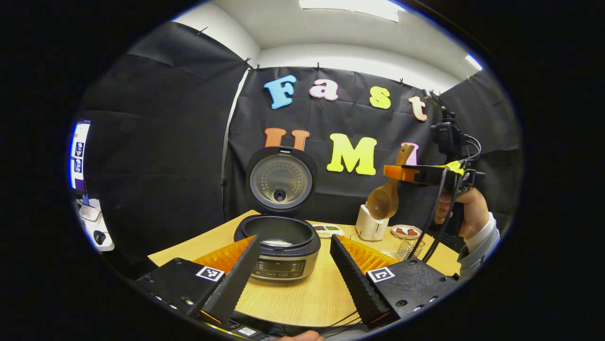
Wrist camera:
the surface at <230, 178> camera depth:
0.985 metres
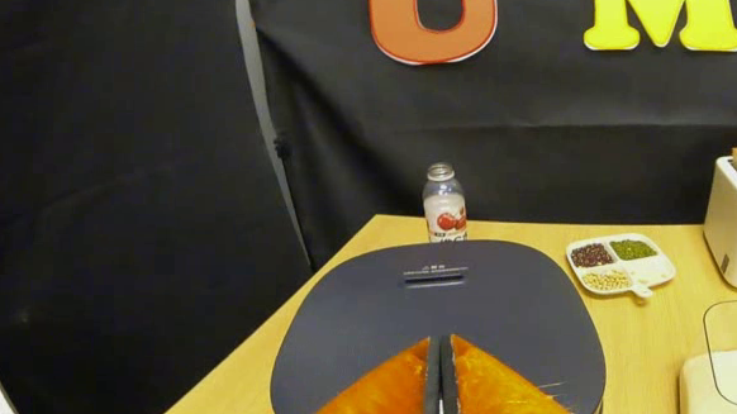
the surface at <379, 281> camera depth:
0.306 metres
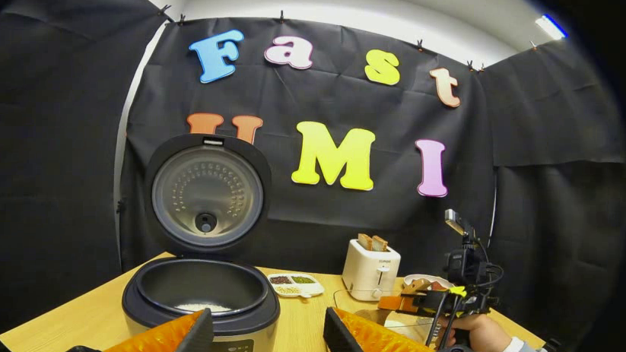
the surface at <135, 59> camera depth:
0.744 metres
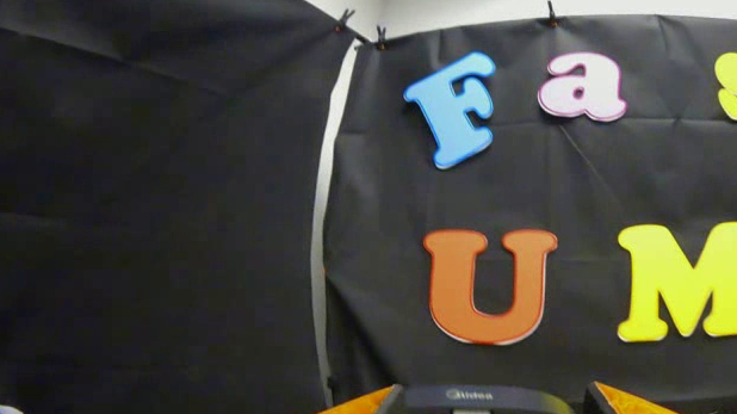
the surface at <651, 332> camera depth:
0.569 metres
